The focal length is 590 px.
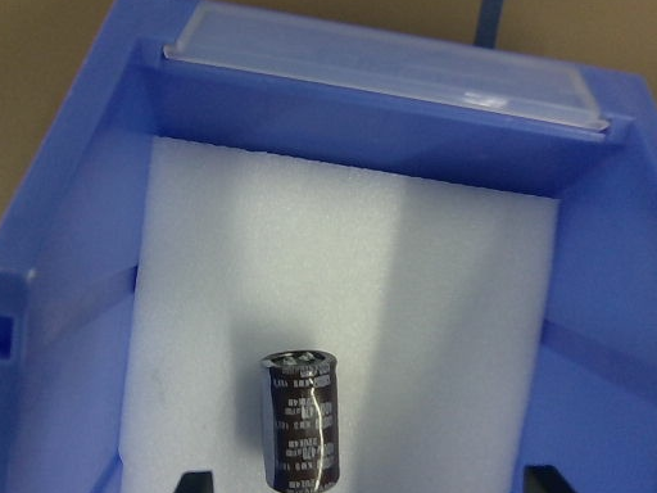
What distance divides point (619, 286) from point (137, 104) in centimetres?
18.1

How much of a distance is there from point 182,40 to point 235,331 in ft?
0.38

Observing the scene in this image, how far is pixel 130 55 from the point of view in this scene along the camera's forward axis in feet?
0.63

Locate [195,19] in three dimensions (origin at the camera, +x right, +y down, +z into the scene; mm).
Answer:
(-47, -80, 211)

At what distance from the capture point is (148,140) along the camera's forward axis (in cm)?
23.1

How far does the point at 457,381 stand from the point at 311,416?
2.86 inches

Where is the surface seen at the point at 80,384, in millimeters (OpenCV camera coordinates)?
(-79, 44, 187)

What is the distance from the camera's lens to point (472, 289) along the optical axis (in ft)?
0.84

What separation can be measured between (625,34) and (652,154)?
0.352ft

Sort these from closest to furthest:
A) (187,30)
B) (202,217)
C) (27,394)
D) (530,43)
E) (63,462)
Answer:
(27,394) → (63,462) → (187,30) → (202,217) → (530,43)

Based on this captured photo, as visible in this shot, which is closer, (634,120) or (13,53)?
(634,120)

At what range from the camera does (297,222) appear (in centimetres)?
24.9

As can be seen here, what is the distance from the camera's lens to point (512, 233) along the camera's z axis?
256 millimetres

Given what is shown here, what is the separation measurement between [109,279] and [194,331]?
5.4cm

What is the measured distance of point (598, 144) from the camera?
21.7cm

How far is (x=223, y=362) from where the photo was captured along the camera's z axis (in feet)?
0.82

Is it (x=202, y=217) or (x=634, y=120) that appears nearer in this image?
(x=634, y=120)

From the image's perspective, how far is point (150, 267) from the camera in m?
0.24

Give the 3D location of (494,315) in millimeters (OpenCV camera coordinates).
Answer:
(73, 30, 259)

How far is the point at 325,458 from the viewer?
227 mm

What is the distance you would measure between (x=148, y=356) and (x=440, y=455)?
135mm

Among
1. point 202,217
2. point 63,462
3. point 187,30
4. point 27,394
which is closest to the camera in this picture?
point 27,394

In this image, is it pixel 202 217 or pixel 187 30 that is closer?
pixel 187 30
